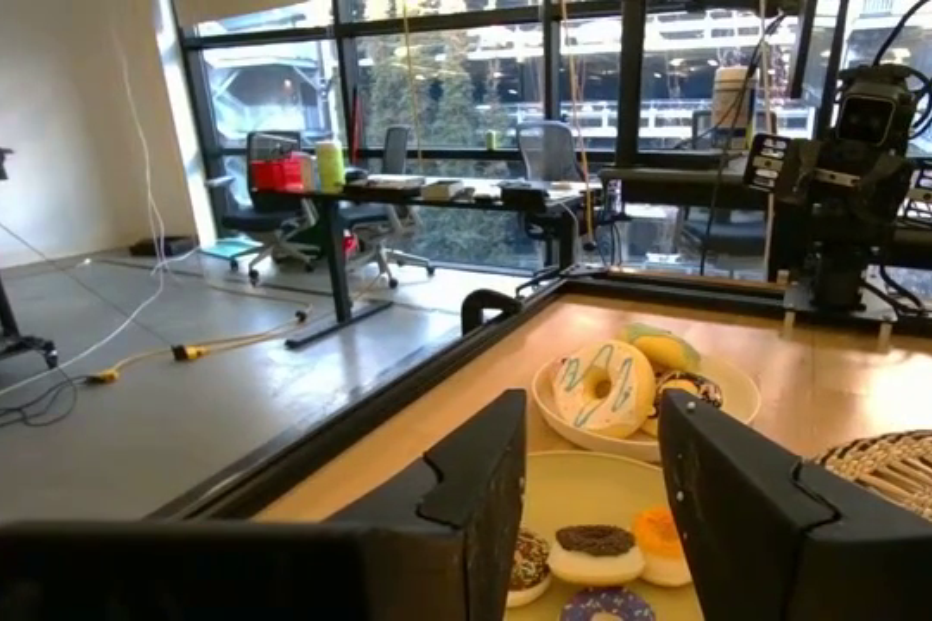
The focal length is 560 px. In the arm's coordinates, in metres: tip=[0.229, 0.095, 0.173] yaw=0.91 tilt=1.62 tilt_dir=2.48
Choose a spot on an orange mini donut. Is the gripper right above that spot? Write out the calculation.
Orange mini donut: pixel (667, 571)
Where the gripper would land: below the image
Gap right in the image ≈ 0.054 m
Gap up in the image ≈ 0.141 m
Image right, in the arm's axes = (cos(yaw), sin(yaw)) = (cos(0.91), sin(0.91)) = (0.614, 0.790)
Image up, in the arm's axes = (-sin(yaw), cos(yaw)) = (-0.790, 0.614)
Move = gap right × image right + gap up × image up = 0.054 × (0.614, 0.790) + 0.141 × (-0.790, 0.614) = (-0.078, 0.129) m
Target = tip + move = (0.229, 0.095) + (-0.078, 0.129) = (0.151, 0.224) m
Length of the move = √((-0.078)² + 0.129²) = 0.151 m
Lined up (within 0.02 m)? 0.151 ≥ 0.02, so no
